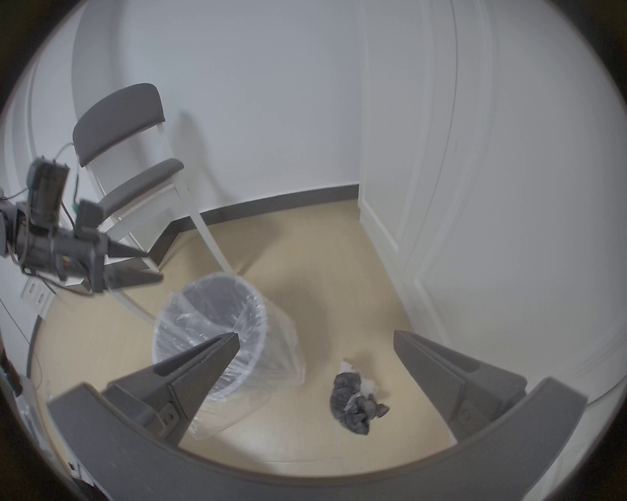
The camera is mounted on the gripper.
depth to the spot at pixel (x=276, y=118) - 596 millimeters
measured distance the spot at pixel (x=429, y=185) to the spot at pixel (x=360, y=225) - 493 millimeters
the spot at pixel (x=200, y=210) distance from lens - 832 millimeters
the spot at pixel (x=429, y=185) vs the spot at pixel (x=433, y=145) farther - the spot at pixel (x=429, y=185)
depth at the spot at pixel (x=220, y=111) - 528 millimeters
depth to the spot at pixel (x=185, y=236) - 856 millimeters
